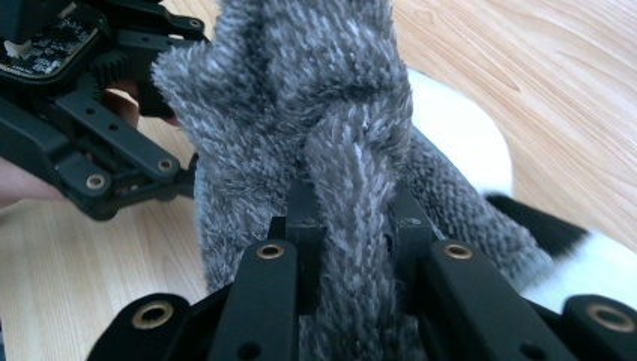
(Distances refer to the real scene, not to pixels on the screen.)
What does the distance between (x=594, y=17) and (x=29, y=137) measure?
0.36m

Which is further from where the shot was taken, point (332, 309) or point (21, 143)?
point (21, 143)

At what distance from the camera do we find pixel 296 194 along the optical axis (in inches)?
3.61

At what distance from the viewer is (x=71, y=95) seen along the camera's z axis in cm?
12.2

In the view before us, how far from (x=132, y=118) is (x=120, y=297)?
141 millimetres

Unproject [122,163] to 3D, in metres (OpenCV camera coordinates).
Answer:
(-0.074, -0.006, 0.123)

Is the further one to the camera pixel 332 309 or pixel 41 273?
pixel 41 273

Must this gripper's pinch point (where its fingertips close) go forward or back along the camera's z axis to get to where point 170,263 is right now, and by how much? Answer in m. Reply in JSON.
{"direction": "forward", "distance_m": 0.120}

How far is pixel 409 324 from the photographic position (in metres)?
0.08

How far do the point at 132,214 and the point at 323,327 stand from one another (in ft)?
0.75

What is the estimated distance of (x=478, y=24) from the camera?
0.881ft

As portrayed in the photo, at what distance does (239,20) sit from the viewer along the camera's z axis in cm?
9.2

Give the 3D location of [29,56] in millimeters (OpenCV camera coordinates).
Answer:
(-106, -45, 119)

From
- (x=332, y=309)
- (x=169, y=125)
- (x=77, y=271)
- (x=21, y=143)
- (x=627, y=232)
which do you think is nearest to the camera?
(x=332, y=309)

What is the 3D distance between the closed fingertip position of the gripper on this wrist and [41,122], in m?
0.11

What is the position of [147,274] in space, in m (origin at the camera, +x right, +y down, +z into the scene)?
(-0.121, 0.067, 0.232)

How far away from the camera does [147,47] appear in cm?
15.2

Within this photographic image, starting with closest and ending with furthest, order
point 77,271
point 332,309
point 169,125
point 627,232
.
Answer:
point 332,309
point 627,232
point 77,271
point 169,125

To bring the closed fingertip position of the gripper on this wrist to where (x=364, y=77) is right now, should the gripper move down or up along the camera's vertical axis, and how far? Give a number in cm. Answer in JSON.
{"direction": "up", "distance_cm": 3.3}

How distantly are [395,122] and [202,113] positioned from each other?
6.2 centimetres

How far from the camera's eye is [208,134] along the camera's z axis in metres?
0.11

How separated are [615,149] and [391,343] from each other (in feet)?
0.77

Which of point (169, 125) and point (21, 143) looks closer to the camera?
point (21, 143)

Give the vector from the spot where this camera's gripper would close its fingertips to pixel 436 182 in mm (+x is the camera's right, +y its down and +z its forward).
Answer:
(33, -6, 2)

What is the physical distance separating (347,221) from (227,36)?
6.3 cm

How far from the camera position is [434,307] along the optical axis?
0.216 feet

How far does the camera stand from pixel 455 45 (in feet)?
0.87
